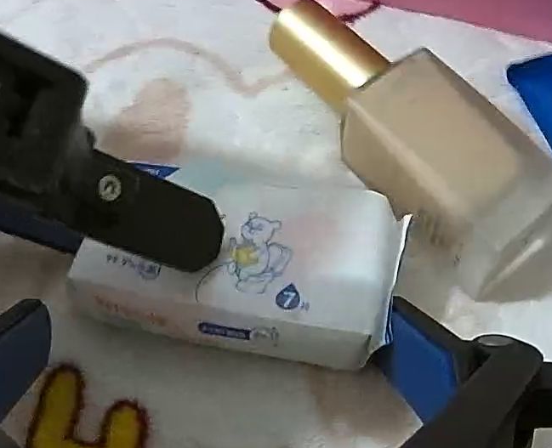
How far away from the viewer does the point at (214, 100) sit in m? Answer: 0.186 meters
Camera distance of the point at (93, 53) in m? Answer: 0.200 meters
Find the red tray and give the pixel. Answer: not found
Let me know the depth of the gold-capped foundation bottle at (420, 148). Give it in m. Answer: 0.151 meters
